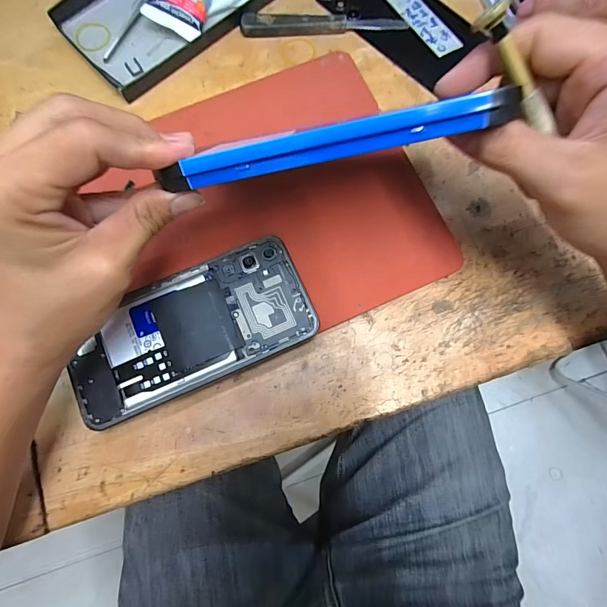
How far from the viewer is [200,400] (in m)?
0.246

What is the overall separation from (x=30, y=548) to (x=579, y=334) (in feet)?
3.879

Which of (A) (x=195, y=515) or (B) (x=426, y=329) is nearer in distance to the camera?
(B) (x=426, y=329)

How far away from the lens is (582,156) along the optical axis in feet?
0.509

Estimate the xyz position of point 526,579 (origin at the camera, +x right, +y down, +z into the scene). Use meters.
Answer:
(0.514, 0.639, 0.847)

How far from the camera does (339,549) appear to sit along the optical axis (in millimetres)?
390

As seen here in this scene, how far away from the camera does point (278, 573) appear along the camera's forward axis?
0.354 m

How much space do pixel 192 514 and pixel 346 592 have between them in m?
0.161

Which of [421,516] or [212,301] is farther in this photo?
[421,516]

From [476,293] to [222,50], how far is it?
277 mm

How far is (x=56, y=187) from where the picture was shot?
0.472 feet

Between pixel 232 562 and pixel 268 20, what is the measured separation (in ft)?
1.493

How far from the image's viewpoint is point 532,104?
0.175 metres

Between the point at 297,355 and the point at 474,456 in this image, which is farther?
the point at 474,456

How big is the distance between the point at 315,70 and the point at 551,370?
0.931 metres

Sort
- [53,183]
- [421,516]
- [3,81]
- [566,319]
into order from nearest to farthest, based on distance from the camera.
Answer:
1. [53,183]
2. [566,319]
3. [3,81]
4. [421,516]

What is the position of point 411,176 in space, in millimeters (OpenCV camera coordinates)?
(80, -94, 275)

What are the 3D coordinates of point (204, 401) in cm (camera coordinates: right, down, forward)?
(-6.6, 6.5, 24.5)

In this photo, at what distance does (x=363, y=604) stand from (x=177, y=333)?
0.302 meters

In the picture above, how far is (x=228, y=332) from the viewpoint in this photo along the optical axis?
241 mm

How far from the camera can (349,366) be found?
0.824 ft

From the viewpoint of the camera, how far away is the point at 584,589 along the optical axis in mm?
839

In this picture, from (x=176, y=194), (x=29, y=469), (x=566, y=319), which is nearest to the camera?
(x=176, y=194)
